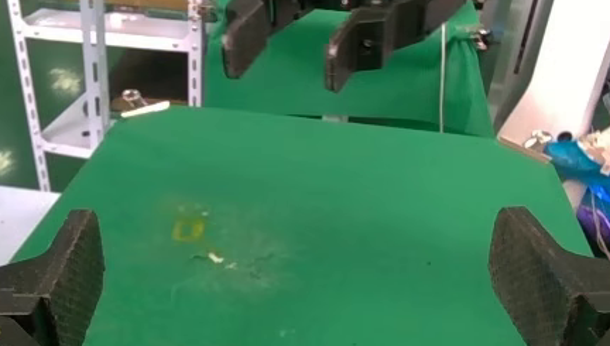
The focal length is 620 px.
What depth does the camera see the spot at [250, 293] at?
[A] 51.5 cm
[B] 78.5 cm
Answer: [A] 51.5 cm
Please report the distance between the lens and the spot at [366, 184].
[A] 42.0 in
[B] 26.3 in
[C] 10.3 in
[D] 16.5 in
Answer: [B] 26.3 in
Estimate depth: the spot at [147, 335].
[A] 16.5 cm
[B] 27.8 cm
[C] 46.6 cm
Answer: [C] 46.6 cm
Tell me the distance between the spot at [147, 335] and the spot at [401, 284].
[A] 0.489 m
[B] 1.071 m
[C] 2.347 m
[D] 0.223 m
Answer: [D] 0.223 m
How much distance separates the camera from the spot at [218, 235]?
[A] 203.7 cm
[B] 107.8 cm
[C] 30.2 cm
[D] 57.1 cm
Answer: [D] 57.1 cm
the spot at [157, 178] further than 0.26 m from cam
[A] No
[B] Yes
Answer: [B] Yes
